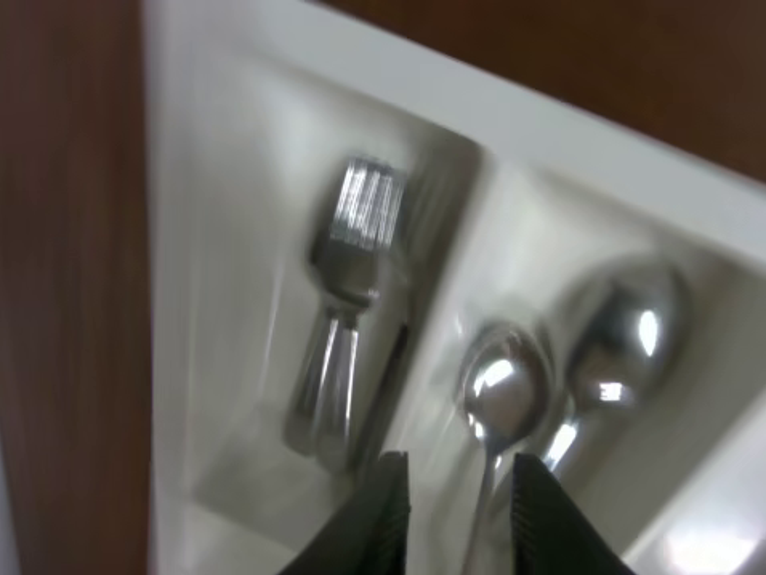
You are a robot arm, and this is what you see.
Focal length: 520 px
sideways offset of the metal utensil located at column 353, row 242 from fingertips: left 1.7 inches
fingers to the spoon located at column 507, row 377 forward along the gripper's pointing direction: 4.8 inches
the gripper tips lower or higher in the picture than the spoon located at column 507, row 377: lower
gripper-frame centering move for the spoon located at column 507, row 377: right 0.9 inches and down 2.4 inches
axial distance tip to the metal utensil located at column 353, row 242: 5.4 inches
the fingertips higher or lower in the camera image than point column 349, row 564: higher
